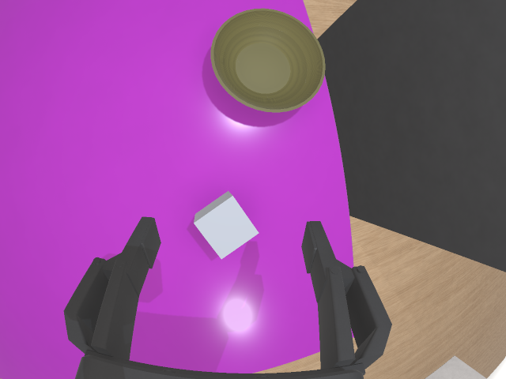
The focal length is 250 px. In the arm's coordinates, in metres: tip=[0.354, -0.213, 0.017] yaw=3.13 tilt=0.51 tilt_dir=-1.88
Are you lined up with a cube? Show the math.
Cube: pixel (224, 225)
Spot straight below the gripper: (222, 215)
Gap right in the image ≈ 0.002 m
Gap up in the image ≈ -0.009 m
Image right, in the arm's axes = (cos(yaw), sin(yaw)) = (cos(3.13), sin(3.13)) = (-1.000, 0.012)
Image up, in the arm's axes = (-sin(yaw), cos(yaw)) = (-0.012, -1.000)
Move = gap right × image right + gap up × image up = 0.002 × (-1.000, 0.012) + (-0.009) × (-0.012, -1.000) = (-0.002, 0.009) m
Target = tip + move = (0.354, -0.213) + (-0.002, 0.009) = (0.352, -0.204) m
Distance to move = √((-0.002)² + 0.009²) = 0.009 m
Lined up (within 0.02 m)? 0.009 < 0.02, so yes
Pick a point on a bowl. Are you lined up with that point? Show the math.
Bowl: pixel (268, 60)
Spot straight below the gripper: (222, 215)
Gap right in the image ≈ 0.048 m
Gap up in the image ≈ 0.165 m
Image right, in the arm's axes = (cos(yaw), sin(yaw)) = (cos(3.13), sin(3.13)) = (-1.000, 0.012)
Image up, in the arm's axes = (-sin(yaw), cos(yaw)) = (-0.012, -1.000)
Move = gap right × image right + gap up × image up = 0.048 × (-1.000, 0.012) + 0.165 × (-0.012, -1.000) = (-0.050, -0.164) m
Target = tip + move = (0.354, -0.213) + (-0.050, -0.164) = (0.304, -0.377) m
Distance to move = √((-0.050)² + (-0.164)²) = 0.171 m
Lined up (within 0.02 m)? 0.171 ≥ 0.02, so no
